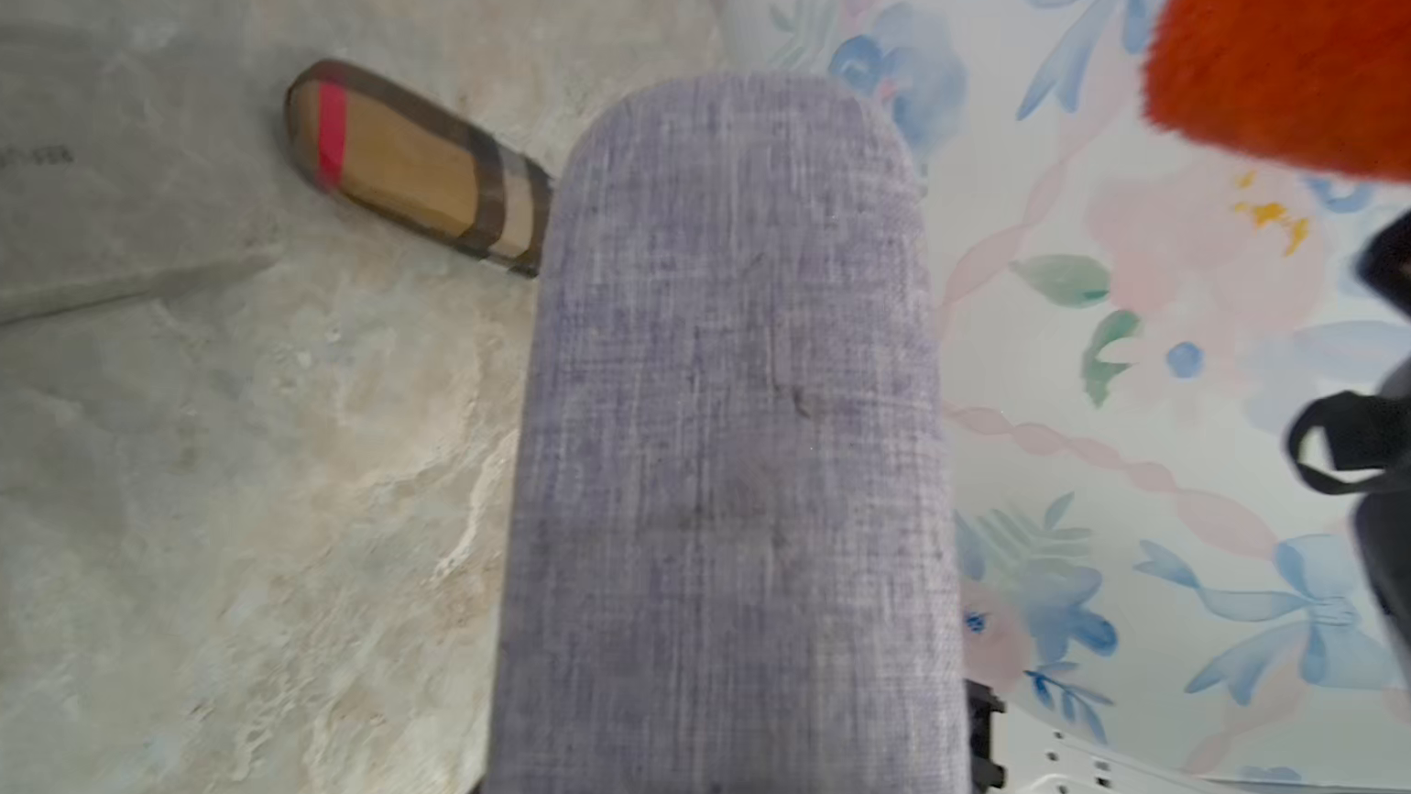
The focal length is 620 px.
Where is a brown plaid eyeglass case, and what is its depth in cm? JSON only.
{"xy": [385, 151], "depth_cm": 26.3}
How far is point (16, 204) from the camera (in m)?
0.168
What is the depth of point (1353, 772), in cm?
57.5
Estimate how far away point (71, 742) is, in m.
0.179
